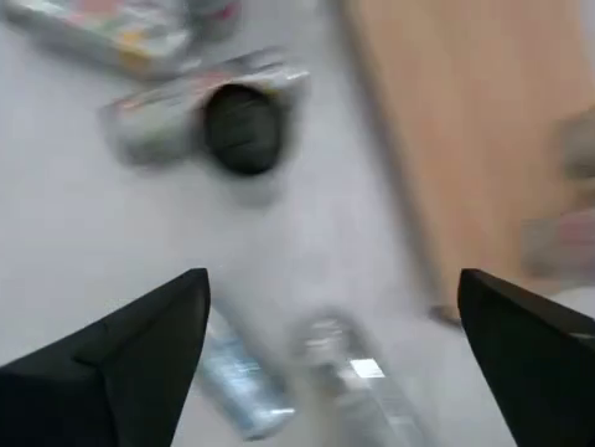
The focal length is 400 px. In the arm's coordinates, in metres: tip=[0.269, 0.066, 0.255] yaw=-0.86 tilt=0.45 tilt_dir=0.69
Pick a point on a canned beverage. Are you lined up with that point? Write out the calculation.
Canned beverage: at (246, 391)
Going straight down, the gripper lands at: (309, 270)
Gap right in the image: about -0.052 m
Gap up in the image: about -0.095 m
Image right, in the arm's axes = (cos(yaw), sin(yaw)) = (cos(-0.86), sin(-0.86)) = (0.652, -0.758)
Image up, in the arm's axes = (-sin(yaw), cos(yaw)) = (0.758, 0.652)
Move = gap right * image right + gap up * image up = -0.052 * (0.652, -0.758) + (-0.095) * (0.758, 0.652) = (-0.106, -0.023) m
New position = tip + move = (0.269, 0.066) + (-0.106, -0.023) = (0.163, 0.043) m
Length of the move = sqrt((-0.106)^2 + (-0.023)^2) = 0.108 m
Lined up (within 0.02 m)? 0.108 >= 0.02, so no
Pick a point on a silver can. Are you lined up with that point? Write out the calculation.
Silver can: at (381, 422)
Going straight down, the gripper lands at: (309, 270)
Gap right in the image: about 0.056 m
Gap up in the image: about -0.120 m
Image right, in the arm's axes = (cos(yaw), sin(yaw)) = (cos(-0.86), sin(-0.86)) = (0.652, -0.758)
Image up, in the arm's axes = (-sin(yaw), cos(yaw)) = (0.758, 0.652)
Move = gap right * image right + gap up * image up = 0.056 * (0.652, -0.758) + (-0.120) * (0.758, 0.652) = (-0.054, -0.121) m
New position = tip + move = (0.269, 0.066) + (-0.054, -0.121) = (0.215, -0.055) m
Length of the move = sqrt((-0.054)^2 + (-0.121)^2) = 0.133 m
Lined up (within 0.02 m)? 0.133 >= 0.02, so no
